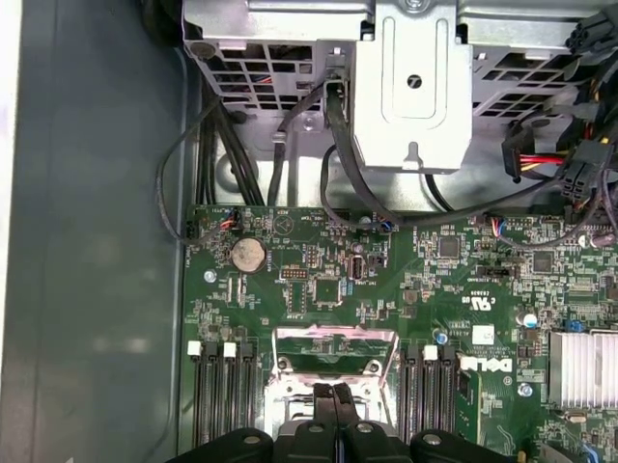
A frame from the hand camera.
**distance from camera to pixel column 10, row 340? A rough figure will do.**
I'd say 10cm.

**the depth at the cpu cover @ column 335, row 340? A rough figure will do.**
Estimated at 23cm.

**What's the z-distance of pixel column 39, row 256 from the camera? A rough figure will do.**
That's 11cm.

